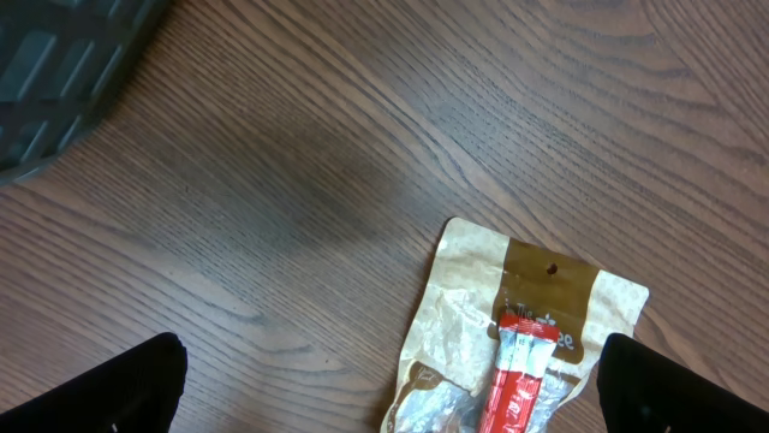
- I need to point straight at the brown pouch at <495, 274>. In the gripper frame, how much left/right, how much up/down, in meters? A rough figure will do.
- right: 0.07 meters, down: 0.07 meters
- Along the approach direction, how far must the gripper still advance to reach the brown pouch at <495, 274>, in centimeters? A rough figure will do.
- 14 centimeters
